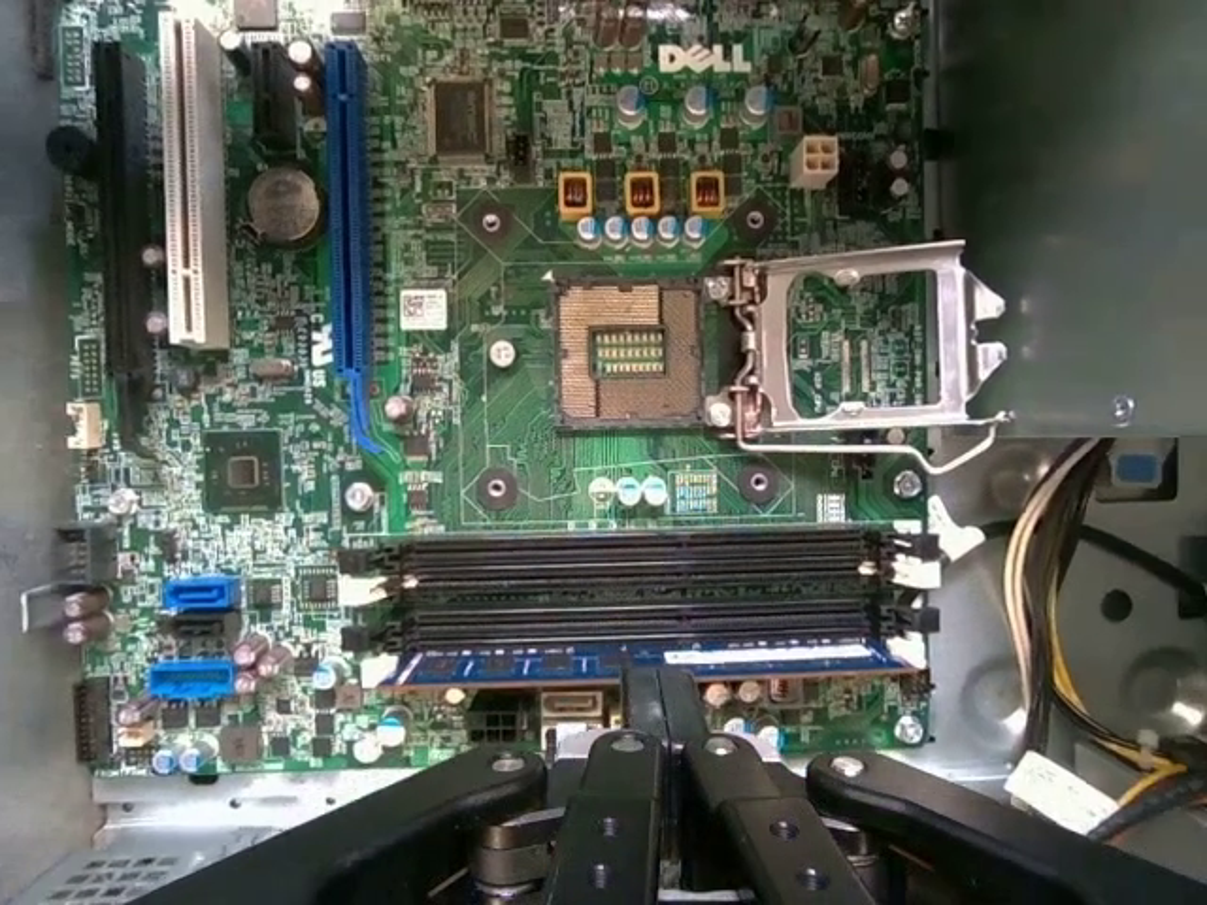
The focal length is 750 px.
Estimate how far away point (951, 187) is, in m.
0.214
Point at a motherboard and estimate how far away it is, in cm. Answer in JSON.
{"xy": [491, 406], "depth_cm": 21.1}
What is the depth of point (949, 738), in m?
0.229
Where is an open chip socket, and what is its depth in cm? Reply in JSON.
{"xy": [623, 349], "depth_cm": 21.1}
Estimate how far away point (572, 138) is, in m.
0.209
